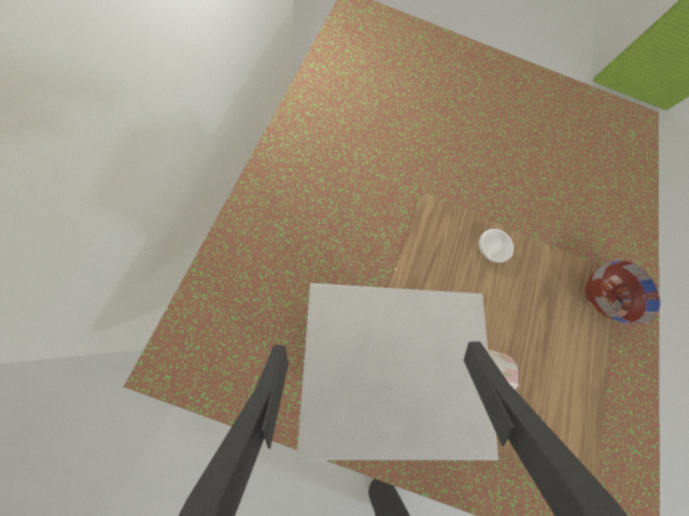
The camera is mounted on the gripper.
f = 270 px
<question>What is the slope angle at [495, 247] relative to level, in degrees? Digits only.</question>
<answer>0</answer>
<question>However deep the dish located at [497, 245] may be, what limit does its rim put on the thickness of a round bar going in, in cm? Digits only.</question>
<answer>4.9</answer>
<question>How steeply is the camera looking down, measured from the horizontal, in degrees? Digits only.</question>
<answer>73</answer>
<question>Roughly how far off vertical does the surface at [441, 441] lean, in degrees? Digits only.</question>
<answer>90</answer>
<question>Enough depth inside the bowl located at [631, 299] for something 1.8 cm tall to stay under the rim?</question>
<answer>Yes.</answer>
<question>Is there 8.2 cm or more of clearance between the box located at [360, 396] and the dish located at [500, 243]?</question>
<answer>Yes.</answer>
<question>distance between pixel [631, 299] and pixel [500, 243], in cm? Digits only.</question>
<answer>21.8</answer>
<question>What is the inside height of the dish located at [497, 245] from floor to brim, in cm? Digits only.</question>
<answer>1.0</answer>
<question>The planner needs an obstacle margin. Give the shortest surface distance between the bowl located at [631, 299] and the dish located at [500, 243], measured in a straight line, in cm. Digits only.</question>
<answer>11.9</answer>
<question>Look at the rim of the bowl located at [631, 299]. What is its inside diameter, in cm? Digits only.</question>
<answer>9.2</answer>
